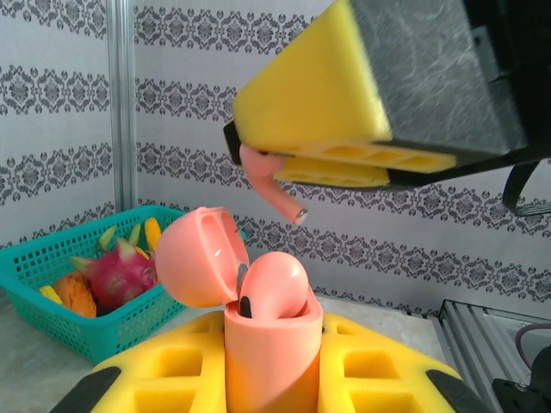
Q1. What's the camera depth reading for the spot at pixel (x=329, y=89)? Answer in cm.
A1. 8.0

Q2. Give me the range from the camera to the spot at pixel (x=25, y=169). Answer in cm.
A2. 54.1

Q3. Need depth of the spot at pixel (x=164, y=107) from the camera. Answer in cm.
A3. 71.1

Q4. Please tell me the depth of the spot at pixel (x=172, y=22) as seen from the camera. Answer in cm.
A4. 65.5

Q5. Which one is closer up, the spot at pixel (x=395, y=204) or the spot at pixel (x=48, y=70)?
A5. spot at pixel (x=48, y=70)

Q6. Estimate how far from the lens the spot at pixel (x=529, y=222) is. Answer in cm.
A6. 61.2

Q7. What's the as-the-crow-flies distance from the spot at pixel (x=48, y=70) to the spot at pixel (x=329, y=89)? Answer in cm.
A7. 63.8

